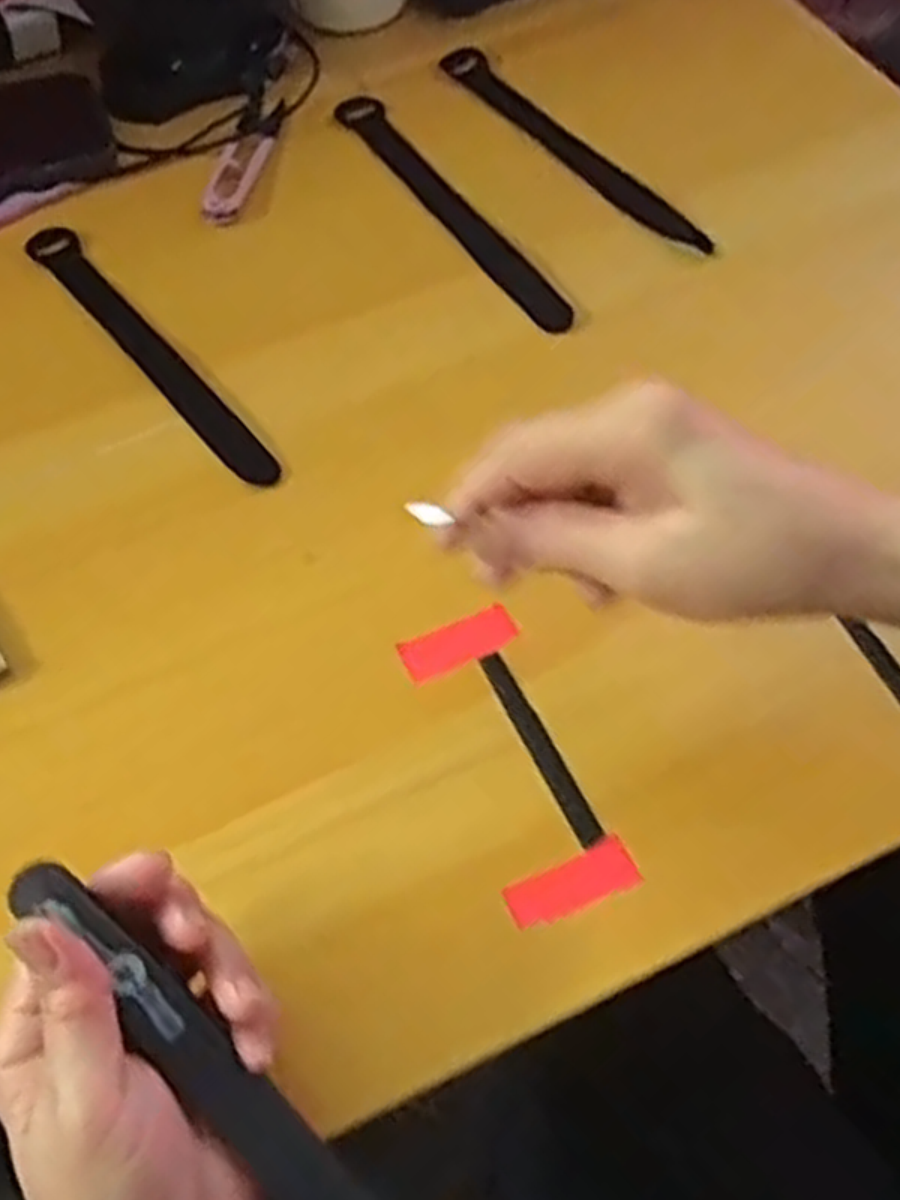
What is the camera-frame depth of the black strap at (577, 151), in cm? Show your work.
Opposite edges: (450, 52), (708, 254)
Physical span parallel to the image plane: about 17.3 cm
Apparent span = sqrt((708 - 450)^2 + (254 - 52)^2) = 328 px
Focal length: about 1080 px
Distance = focal length * physical span / apparent span = 1080 * 17.3 / 328 = 57.0 cm
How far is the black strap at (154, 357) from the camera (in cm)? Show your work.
Opposite edges: (40, 232), (277, 484)
Physical span parallel to the image plane: about 16.2 cm
Apparent span = sqrt((277 - 40)^2 + (484 - 232)^2) = 346 px
Distance = focal length * physical span / apparent span = 1080 * 16.2 / 346 = 50.6 cm
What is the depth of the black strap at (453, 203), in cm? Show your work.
Opposite edges: (348, 100), (570, 330)
Physical span parallel to the image plane: about 16.4 cm
Apparent span = sqrt((570 - 348)^2 + (330 - 100)^2) = 320 px
Distance = focal length * physical span / apparent span = 1080 * 16.4 / 320 = 55.4 cm
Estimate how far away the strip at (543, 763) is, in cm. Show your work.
Opposite edges: (487, 656), (595, 844)
Physical span parallel to the image plane: about 8.3 cm
Apparent span = sqrt((595 - 487)^2 + (844 - 656)^2) = 217 px
Distance = focal length * physical span / apparent span = 1080 * 8.3 / 217 = 41.3 cm
